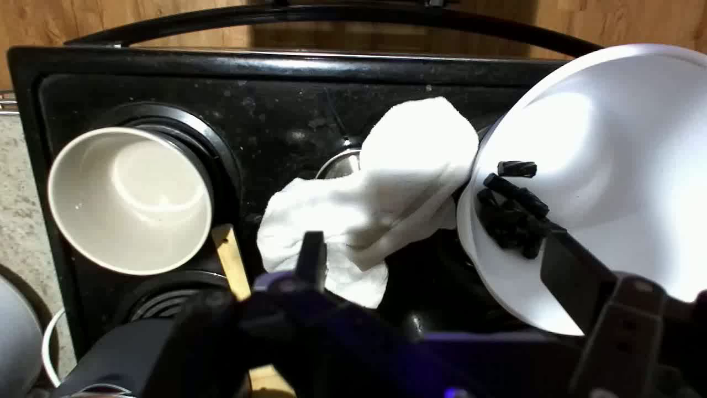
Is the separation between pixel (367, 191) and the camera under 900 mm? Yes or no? Yes
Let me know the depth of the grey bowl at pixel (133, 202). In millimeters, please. 487 mm
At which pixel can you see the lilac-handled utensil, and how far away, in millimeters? No lilac-handled utensil visible
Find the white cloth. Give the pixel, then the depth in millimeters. (359, 209), 427 mm
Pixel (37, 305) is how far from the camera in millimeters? 572 mm
